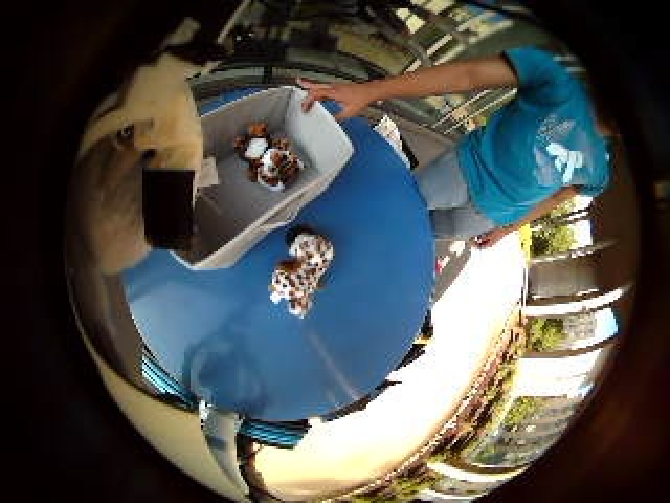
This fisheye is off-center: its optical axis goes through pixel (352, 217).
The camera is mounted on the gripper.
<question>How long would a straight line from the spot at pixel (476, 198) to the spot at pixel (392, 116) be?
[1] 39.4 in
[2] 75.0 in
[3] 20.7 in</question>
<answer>2</answer>
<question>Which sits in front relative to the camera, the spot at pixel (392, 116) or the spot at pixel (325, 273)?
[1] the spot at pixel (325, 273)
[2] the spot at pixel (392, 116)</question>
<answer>1</answer>
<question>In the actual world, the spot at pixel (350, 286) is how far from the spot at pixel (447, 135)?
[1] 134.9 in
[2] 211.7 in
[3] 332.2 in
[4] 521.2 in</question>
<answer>1</answer>
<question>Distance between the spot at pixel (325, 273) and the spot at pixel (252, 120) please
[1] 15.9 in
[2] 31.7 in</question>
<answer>1</answer>
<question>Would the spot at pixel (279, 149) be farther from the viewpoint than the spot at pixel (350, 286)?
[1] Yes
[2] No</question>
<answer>2</answer>
